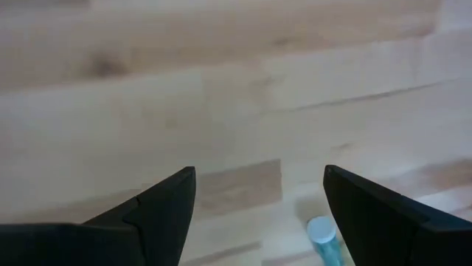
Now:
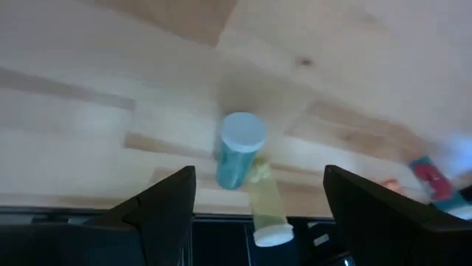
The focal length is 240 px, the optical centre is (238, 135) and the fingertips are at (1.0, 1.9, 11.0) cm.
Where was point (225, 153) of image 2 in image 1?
[318, 246]
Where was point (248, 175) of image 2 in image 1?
[342, 254]
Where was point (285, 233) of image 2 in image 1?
out of view
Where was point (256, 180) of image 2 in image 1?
[348, 256]
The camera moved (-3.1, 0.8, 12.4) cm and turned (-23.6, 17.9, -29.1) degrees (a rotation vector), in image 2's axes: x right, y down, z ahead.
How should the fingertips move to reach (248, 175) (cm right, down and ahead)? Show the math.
In image 1: (342, 254)
Lens distortion: small
Without the rotation = (342, 254) rotated by (23.6, -17.9, 29.1) degrees = (220, 158)
Disparity in x = 220 − 248 = -28 px
Pixels from centre = 220 − 238 = -18 px
Depth = (focal length × move right − pixels from centre × move ahead) / disparity = (240 × (-3.1) − (-18) × 12.4) / (-28) = (-744 − (-223.2)) / (-28) = -520.8 / (-28) = 18.6 cm
Right of the camera = (x − centre x) × depth / focal length = (248 − 238) × 18.6 / 240 = 0.8 cm
Down from the camera = (y − centre y) × depth / focal length = (175 − 135) × 18.6 / 240 = 3.1 cm
Offset = (right, down, depth) − fingertips = (0.8, 3.1, 18.6) − (1.0, 1.9, 11.0) = (-0.2, 1.2, 7.6) cm
Between the fingers? no
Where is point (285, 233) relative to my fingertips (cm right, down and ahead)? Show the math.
In image 1: out of view, so can't triangulate
Depth by eye ≈ 16.0 cm
Right of the camera = (x − centre x) × depth / focal length = (285 − 238) × 16.0 / 240 = 3.1 cm
Down from the camera = (y − centre y) × depth / focal length = (233 − 135) × 16.0 / 240 = 6.5 cm
Offset = (right, down, depth) − fingertips = (3.1, 6.5, 16.0) − (1.0, 1.9, 11.0) = (2.1, 4.6, 5.0) cm
Between the fingers? no
